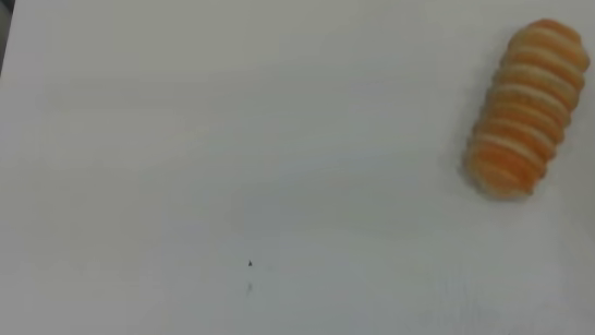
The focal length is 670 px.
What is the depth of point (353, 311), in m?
0.477
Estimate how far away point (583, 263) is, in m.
0.481
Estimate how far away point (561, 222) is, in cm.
49.3
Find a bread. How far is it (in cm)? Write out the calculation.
Position in the image: (538, 80)
Endpoints: (492, 195), (563, 24)
Size in pixels = √((563 − 492)² + (195 − 24)²) = 185 px
True size ≈ 14.4 cm
Depth = focal length × true size ÷ size in pixels = 670 × 14.4 ÷ 185 = 52.2 cm
